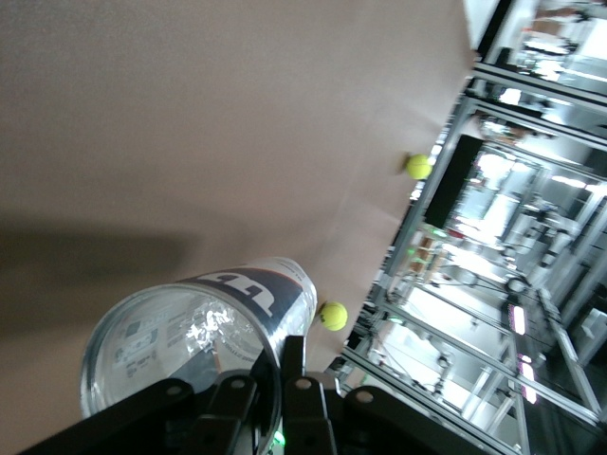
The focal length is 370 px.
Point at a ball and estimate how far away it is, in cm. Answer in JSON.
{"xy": [334, 313], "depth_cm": 88.0}
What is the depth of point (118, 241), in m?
0.256
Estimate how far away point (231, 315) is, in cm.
23.4
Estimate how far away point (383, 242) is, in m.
1.254
